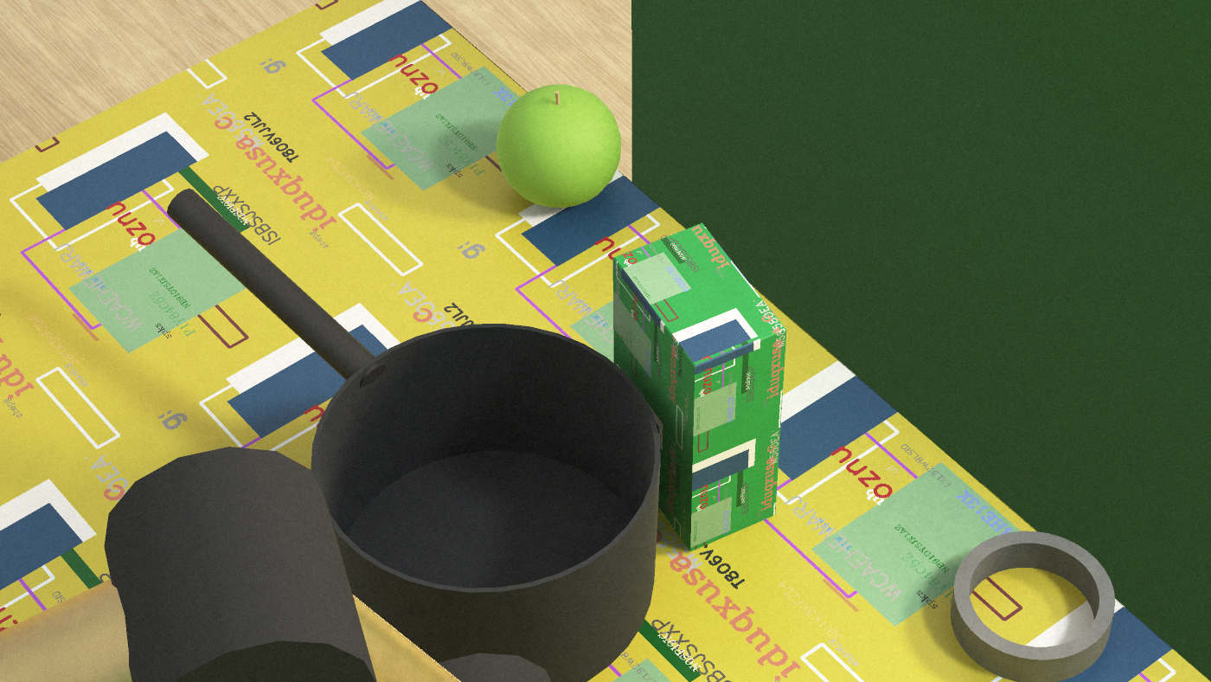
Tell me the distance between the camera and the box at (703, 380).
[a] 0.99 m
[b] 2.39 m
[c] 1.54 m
[c] 1.54 m
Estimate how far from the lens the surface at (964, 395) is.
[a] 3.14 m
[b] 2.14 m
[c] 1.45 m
[b] 2.14 m
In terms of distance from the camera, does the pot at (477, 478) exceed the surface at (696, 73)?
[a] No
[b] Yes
[a] No
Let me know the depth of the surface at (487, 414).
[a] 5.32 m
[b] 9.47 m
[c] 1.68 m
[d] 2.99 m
[c] 1.68 m
